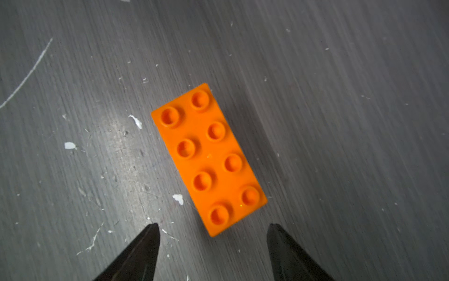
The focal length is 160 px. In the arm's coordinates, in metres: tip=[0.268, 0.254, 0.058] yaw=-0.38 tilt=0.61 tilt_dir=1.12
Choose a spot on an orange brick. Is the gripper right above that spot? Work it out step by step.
Orange brick: pixel (215, 172)
Going straight down, the gripper lands at: (217, 210)
Offset right in the picture ≈ -0.004 m
Offset up in the picture ≈ 0.033 m
Picture right, in the arm's axes = (cos(yaw), sin(yaw)) = (cos(-0.38), sin(-0.38)) = (0.929, -0.371)
Picture up, in the arm's axes = (-sin(yaw), cos(yaw)) = (0.371, 0.929)
Move = offset right × picture right + offset up × picture up = -0.004 × (0.929, -0.371) + 0.033 × (0.371, 0.929) = (0.009, 0.032) m
New position = tip + move = (0.268, 0.254) + (0.009, 0.032) = (0.277, 0.286) m
Distance to move = √(0.009² + 0.032²) = 0.033 m
Lined up (within 0.02 m)? 0.033 ≥ 0.02, so no
